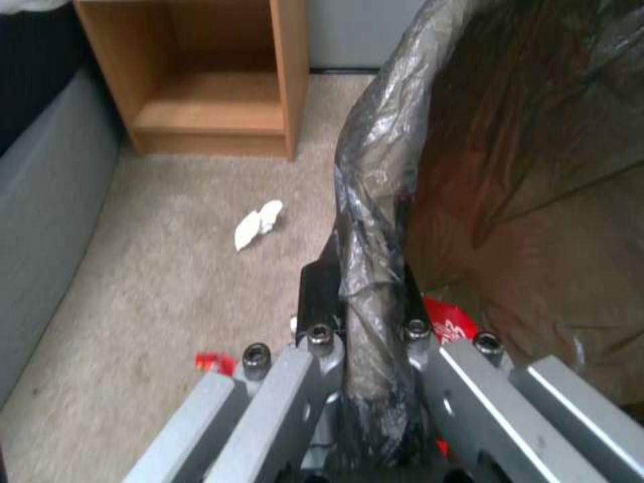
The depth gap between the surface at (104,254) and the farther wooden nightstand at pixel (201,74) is 22.4 cm.
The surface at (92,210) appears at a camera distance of 67.6 cm.
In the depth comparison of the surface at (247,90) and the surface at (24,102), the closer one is the surface at (24,102).
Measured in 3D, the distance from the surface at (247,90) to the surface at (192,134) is 16.3 cm.
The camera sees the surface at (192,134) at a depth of 80.3 cm.
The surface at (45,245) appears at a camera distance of 57.0 cm.
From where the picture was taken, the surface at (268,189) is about 75.4 cm away.
